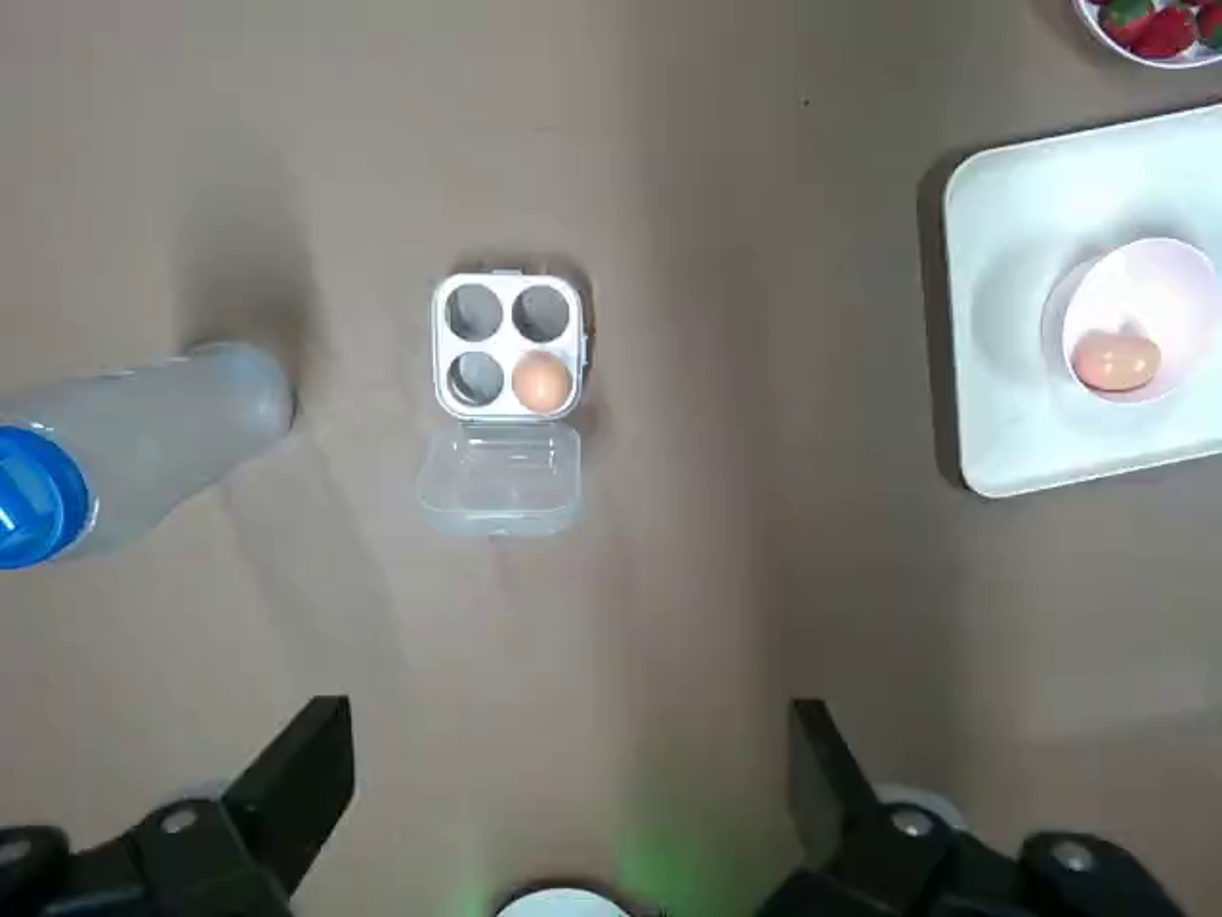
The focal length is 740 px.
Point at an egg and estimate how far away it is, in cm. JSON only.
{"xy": [1112, 362], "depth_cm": 54.6}
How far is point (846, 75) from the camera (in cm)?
51.7
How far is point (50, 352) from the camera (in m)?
0.533
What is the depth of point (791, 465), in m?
0.588
